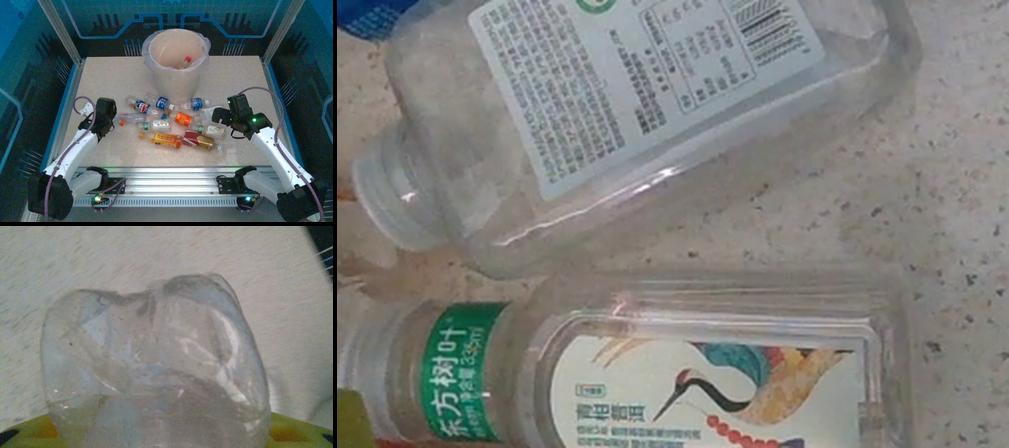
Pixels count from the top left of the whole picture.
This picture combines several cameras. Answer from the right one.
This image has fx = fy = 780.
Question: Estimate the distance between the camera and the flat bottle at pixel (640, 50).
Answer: Maybe 209 mm.

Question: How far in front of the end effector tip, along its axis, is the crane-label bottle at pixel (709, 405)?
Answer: Looks like 70 mm.

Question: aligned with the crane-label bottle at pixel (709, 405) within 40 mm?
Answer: no

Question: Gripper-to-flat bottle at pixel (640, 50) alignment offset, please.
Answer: About 29 mm left and 0 mm up.

